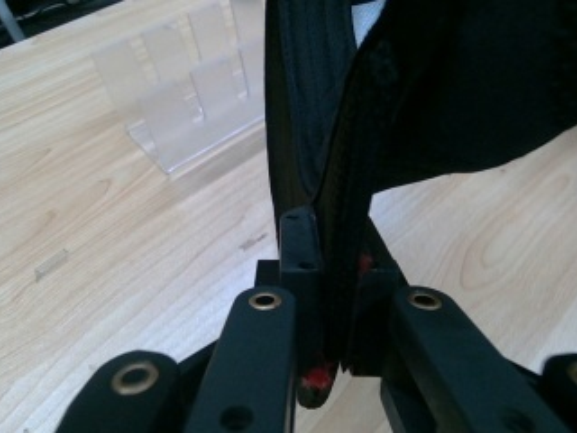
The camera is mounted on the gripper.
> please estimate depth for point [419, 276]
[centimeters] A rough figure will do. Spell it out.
thirty centimetres
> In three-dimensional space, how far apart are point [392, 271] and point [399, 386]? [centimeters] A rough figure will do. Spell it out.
two centimetres
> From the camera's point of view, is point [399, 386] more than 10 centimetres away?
no
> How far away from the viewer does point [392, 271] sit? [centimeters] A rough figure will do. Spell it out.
eight centimetres
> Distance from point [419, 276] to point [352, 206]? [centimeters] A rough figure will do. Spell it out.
twenty-five centimetres
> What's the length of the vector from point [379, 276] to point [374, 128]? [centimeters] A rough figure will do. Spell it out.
three centimetres
